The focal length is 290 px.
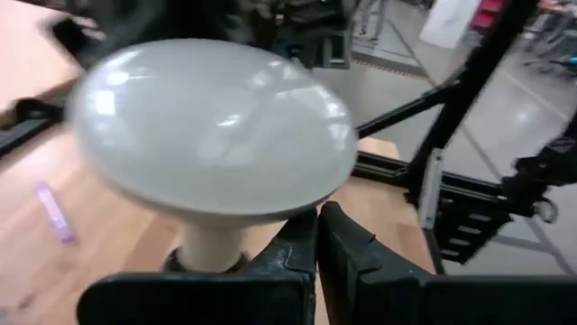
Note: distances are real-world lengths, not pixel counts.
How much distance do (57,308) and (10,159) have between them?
0.985ft

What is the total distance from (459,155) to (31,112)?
2.479 meters

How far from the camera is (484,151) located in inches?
91.13

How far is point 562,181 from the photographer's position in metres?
0.488

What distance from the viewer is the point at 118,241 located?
0.400 metres

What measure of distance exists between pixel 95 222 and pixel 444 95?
561mm

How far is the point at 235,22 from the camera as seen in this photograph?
0.479 feet

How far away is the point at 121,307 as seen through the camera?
0.034 meters

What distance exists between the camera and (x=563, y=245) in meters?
1.703

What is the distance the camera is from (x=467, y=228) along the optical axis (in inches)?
22.50

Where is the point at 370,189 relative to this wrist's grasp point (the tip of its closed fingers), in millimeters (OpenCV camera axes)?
(151, 31, 482)

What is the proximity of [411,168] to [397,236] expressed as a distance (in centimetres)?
13.7

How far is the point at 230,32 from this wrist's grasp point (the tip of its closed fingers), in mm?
102

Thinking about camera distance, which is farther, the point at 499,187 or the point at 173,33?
the point at 499,187

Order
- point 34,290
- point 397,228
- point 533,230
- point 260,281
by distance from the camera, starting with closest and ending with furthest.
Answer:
1. point 260,281
2. point 34,290
3. point 397,228
4. point 533,230

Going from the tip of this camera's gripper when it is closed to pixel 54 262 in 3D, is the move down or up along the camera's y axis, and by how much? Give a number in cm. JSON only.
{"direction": "down", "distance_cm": 10.3}

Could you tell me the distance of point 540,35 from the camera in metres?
3.633

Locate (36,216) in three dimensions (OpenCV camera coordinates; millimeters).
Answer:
(-356, 73, 404)

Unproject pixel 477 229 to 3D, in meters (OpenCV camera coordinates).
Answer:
(0.369, 0.129, 0.570)

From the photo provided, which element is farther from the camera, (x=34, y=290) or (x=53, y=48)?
(x=53, y=48)

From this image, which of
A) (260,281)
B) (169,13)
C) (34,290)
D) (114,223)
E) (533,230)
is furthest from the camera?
(533,230)

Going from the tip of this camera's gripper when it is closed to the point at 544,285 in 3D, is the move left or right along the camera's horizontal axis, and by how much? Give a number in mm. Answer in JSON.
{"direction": "right", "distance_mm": 20}

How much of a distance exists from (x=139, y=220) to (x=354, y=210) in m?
0.358

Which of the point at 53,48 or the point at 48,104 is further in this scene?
the point at 53,48

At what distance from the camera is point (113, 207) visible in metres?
0.442

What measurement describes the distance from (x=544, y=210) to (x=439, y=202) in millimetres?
206

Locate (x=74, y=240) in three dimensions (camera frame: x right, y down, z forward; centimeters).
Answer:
(-29.1, 10.2, 38.8)
